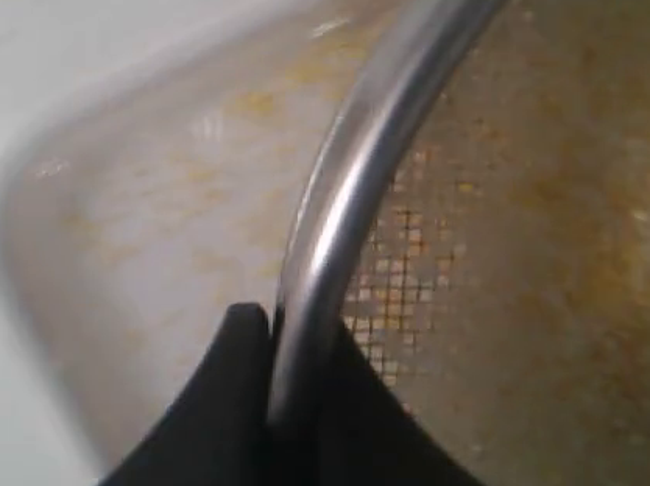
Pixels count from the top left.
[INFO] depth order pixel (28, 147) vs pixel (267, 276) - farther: Pixel (267, 276).
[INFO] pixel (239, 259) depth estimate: 18.8 cm.
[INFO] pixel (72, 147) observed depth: 16.8 cm.
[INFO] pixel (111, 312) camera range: 18.4 cm.
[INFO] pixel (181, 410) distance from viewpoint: 8.7 cm.
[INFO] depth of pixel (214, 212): 18.3 cm.
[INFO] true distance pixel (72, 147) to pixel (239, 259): 4.8 cm.
